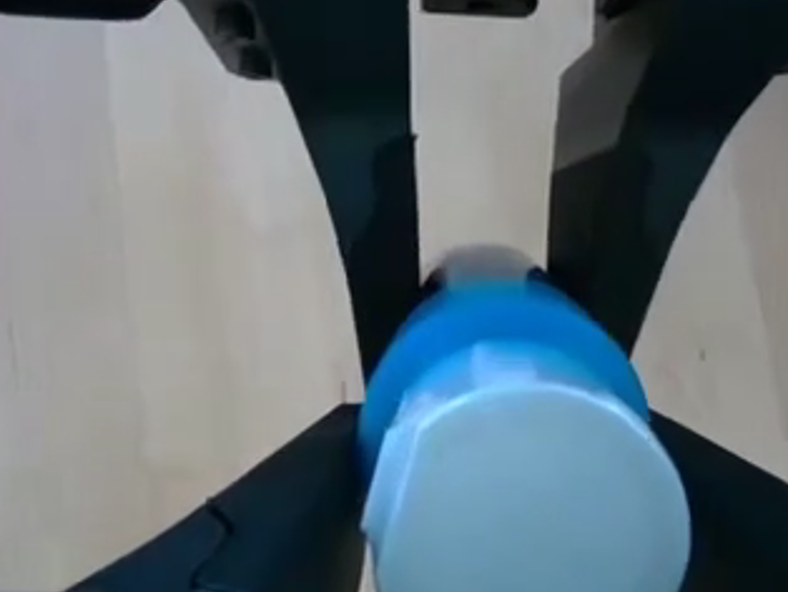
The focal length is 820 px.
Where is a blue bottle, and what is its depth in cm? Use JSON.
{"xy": [500, 465], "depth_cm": 6.6}
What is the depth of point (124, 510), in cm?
37.8
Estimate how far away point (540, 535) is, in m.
0.067
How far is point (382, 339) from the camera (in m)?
0.118
